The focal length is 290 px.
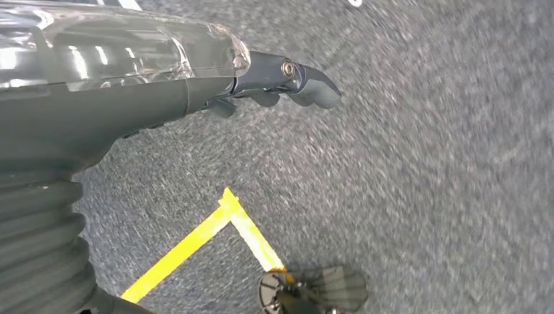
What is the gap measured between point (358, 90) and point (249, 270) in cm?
36.1

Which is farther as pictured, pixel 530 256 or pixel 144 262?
pixel 144 262

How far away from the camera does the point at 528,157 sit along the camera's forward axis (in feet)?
1.388

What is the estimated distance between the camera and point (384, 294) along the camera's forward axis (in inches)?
17.35

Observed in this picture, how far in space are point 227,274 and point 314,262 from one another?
0.159 meters

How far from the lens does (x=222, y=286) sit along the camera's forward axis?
50.9 centimetres

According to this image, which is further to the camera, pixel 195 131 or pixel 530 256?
pixel 195 131

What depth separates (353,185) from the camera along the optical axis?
47.4cm

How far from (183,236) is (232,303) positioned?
150 millimetres

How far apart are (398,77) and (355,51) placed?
88mm

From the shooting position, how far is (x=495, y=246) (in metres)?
0.417

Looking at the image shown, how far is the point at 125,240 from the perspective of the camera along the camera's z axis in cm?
57.7

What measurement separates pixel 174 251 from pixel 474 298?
497mm

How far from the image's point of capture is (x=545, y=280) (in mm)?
399

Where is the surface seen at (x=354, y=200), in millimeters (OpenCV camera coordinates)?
(127, 70, 470)

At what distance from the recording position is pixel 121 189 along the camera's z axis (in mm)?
584

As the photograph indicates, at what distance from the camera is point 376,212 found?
0.460m

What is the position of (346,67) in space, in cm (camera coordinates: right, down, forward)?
(12.0, -15.5, 50.4)

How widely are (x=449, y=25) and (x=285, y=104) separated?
0.984 feet

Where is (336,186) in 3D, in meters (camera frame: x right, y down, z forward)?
(0.099, 0.049, 0.480)
